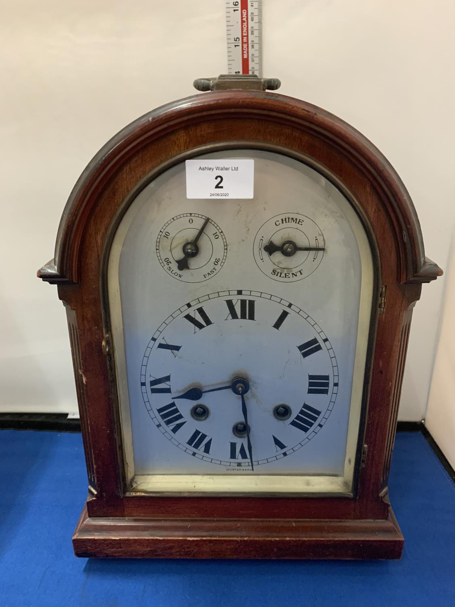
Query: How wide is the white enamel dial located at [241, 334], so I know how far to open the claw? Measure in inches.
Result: 7.2in.
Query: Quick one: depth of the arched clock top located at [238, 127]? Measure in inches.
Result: 13.9in.
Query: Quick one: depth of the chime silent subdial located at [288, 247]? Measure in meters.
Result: 0.381m.
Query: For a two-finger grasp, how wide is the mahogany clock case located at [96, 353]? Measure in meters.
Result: 0.229m.
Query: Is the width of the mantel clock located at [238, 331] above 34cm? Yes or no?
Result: No.
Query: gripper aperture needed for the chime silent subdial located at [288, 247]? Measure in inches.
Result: 1.9in.
